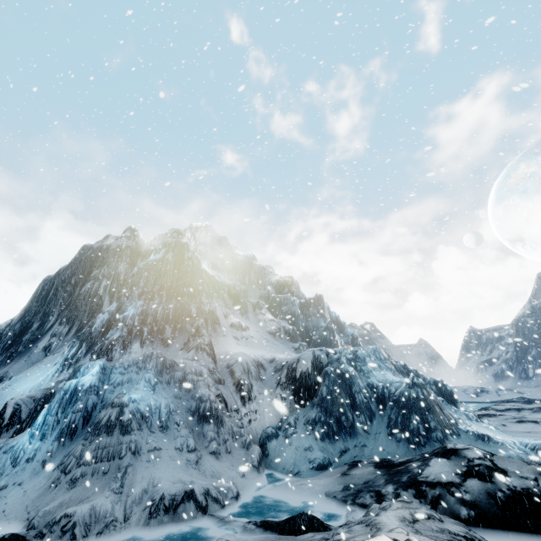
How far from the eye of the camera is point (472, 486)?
675 cm

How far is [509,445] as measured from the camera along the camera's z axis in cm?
1035

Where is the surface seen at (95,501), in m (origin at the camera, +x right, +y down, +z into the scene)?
(-4.33, 5.73, 6.70)

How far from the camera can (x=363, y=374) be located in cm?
1480

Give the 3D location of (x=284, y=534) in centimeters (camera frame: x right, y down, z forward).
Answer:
(30, 573, 587)

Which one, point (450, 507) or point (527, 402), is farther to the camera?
point (527, 402)

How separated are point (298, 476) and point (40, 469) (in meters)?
8.55

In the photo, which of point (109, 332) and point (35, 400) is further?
point (109, 332)

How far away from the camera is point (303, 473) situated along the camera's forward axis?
986 cm

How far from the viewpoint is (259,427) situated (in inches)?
500

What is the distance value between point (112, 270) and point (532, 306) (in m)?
101

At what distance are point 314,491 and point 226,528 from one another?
10.3 feet

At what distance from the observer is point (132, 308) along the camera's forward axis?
22281 millimetres

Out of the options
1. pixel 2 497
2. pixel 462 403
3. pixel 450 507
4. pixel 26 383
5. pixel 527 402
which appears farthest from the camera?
pixel 462 403

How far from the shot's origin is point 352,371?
14.4 metres

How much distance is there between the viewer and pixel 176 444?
9.50m

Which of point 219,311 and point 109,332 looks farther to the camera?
point 219,311

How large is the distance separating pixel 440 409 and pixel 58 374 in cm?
2388

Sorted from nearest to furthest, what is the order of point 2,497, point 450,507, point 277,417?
1. point 450,507
2. point 2,497
3. point 277,417

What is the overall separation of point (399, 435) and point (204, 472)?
7870mm

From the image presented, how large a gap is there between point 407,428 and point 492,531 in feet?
18.6

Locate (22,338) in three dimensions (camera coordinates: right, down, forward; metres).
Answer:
(-24.48, 6.71, 26.69)

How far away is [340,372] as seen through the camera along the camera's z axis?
14.3 metres
